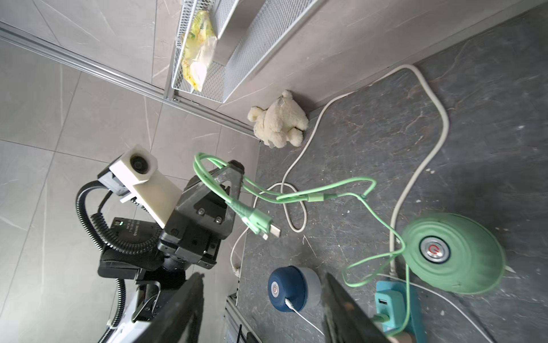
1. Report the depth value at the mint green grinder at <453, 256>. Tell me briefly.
Measured from the camera, the mint green grinder at <453, 256> is 20.6 cm away.
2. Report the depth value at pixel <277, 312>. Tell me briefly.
Measured from the camera, pixel <277, 312> is 57.5 cm away.
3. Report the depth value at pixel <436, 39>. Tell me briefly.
Measured from the camera, pixel <436, 39> is 36.3 cm away.
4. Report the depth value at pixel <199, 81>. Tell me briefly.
Measured from the camera, pixel <199, 81> is 33.8 cm away.
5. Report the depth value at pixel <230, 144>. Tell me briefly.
Measured from the camera, pixel <230, 144> is 91.8 cm away.
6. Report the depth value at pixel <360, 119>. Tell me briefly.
Measured from the camera, pixel <360, 119> is 46.7 cm away.
